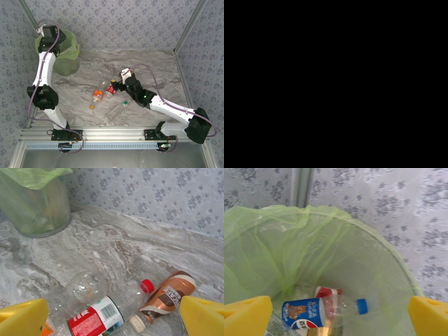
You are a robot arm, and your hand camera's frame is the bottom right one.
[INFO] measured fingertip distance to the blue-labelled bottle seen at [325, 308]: 20.1 centimeters.
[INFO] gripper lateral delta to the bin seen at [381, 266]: 7.4 centimeters right.
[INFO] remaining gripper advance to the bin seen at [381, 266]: 13.7 centimeters.
